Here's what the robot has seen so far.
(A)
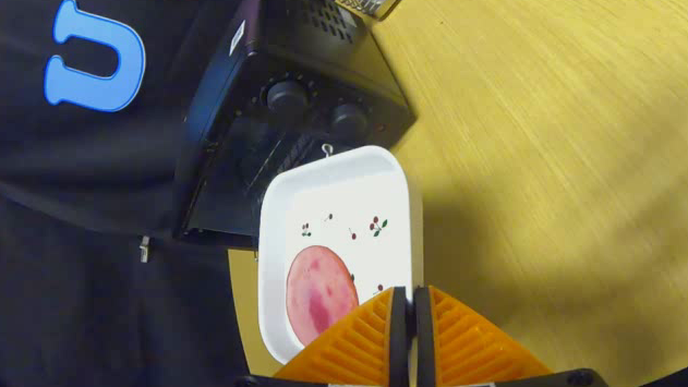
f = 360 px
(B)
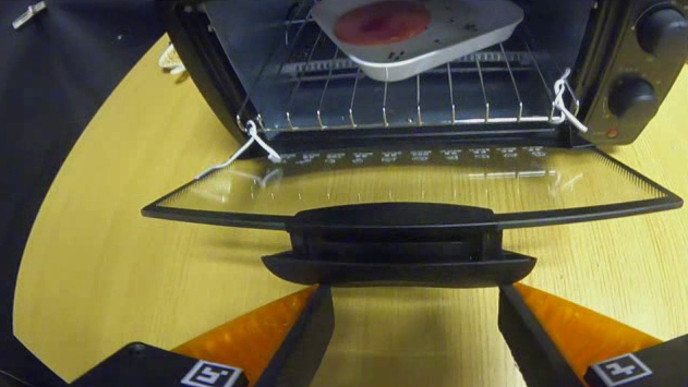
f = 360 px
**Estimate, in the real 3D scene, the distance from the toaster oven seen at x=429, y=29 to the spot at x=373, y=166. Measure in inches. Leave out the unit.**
5.2

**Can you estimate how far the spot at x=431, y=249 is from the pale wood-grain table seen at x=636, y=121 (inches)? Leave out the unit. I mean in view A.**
8.9

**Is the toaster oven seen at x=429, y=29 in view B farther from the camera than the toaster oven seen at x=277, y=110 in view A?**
No.

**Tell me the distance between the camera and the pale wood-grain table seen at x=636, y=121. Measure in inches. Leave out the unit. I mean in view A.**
7.2

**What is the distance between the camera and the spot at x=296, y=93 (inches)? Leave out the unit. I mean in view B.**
11.5

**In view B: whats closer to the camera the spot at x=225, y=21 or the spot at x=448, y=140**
spot at x=225, y=21

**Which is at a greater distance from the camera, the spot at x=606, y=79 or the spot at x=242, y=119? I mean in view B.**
spot at x=242, y=119

